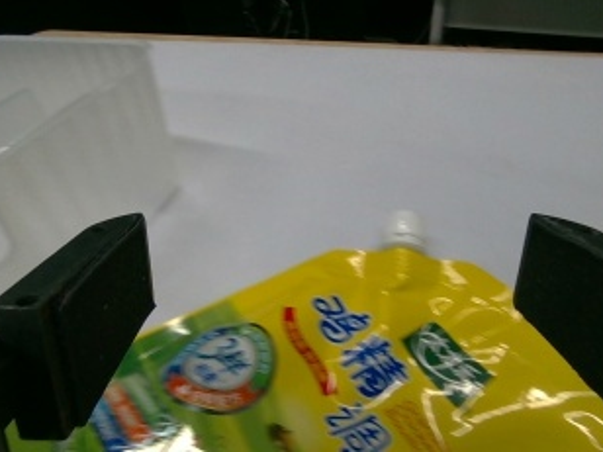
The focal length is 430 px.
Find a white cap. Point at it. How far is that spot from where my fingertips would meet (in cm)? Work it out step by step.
Where the fingertips would meet: pixel (328, 241), depth ≈ 11.2 cm
White cap: pixel (404, 229), depth ≈ 20.6 cm
Forward = object depth - fingertip depth = 20.6 - 11.2 = 9.4 cm
Right of the fingertips ≈ 4.4 cm
Down from the fingertips ≈ 0.0 cm
Total distance = sqrt(forward^2 + right^2 + down^2) = sqrt(9.4^2 + 4.4^2 + 0.0^2) = 10.4 cm
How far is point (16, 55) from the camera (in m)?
0.277
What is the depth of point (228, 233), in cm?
24.6
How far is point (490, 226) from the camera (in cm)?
22.9
